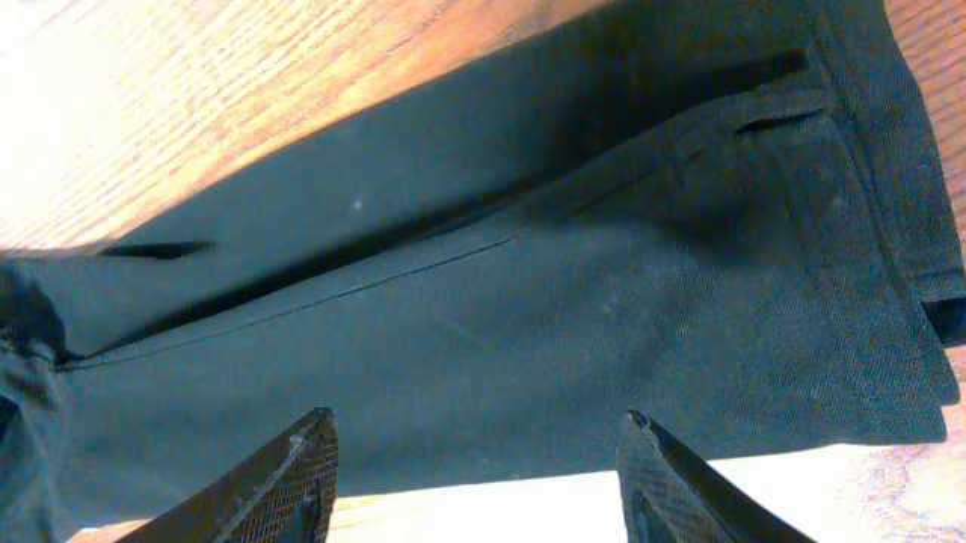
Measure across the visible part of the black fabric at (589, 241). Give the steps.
True size ≈ 45.1 cm
Edge pixels: (48, 301), (949, 202)
Apparent size = √((949 - 48)² + (301 - 202)²) = 906 px
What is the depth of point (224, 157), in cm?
26.4
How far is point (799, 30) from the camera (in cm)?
16.7
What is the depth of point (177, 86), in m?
0.274
